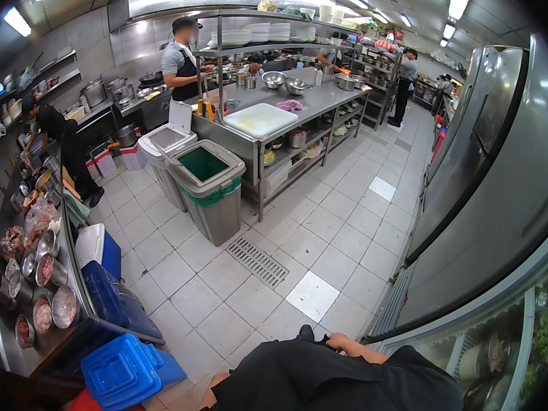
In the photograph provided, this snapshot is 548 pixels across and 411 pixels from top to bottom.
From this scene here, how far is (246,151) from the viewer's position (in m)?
1.294

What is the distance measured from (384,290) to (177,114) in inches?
94.68

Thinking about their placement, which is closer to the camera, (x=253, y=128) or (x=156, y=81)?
(x=253, y=128)

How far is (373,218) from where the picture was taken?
6.838ft

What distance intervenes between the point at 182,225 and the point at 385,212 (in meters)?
2.170

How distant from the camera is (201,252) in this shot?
170.1cm

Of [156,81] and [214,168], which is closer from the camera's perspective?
[214,168]

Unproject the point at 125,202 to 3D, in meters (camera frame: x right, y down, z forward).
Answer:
(-1.823, -0.046, 2.127)

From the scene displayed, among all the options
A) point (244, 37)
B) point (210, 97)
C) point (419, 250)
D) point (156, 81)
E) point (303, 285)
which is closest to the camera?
point (244, 37)

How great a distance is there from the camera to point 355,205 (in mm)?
2179

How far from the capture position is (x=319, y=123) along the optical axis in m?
2.346

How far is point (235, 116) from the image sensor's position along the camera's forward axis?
135.8 centimetres

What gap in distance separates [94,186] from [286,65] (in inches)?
179.58

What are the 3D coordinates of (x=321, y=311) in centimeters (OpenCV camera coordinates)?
(35.9, 80.0, 141.5)

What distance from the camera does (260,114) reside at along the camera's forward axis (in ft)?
4.350

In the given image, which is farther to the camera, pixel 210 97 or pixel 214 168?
pixel 214 168

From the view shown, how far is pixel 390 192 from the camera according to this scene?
2.374 meters

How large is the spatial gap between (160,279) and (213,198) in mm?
897

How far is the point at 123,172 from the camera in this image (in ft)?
8.563

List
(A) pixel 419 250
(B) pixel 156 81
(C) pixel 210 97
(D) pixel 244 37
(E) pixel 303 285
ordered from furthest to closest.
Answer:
(B) pixel 156 81, (E) pixel 303 285, (C) pixel 210 97, (A) pixel 419 250, (D) pixel 244 37

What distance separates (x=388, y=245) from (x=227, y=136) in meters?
1.763

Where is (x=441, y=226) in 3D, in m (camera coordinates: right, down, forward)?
(1.104, 0.136, 1.053)

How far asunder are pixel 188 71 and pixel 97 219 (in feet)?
6.291
